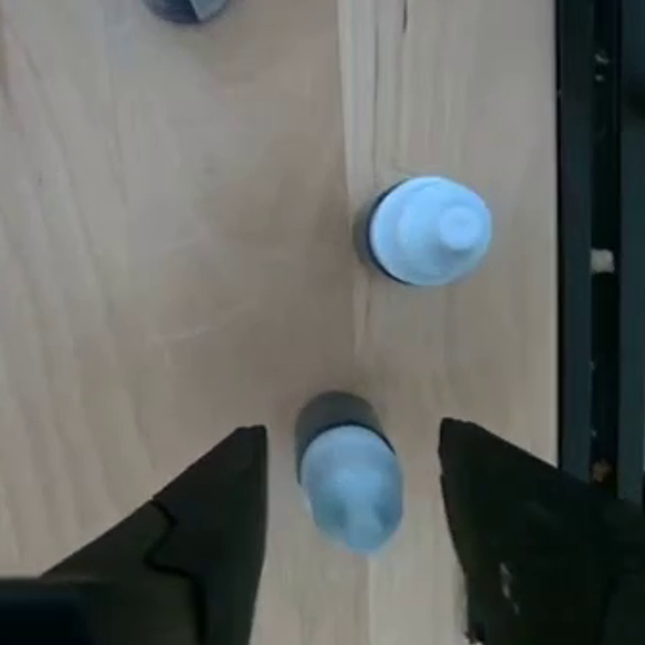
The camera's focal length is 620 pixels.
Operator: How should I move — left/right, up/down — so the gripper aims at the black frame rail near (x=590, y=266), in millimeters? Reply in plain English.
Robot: Shift it 55 mm to the right and 22 mm up.
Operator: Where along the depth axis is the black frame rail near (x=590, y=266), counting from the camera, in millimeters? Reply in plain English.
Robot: 136 mm, roughly.
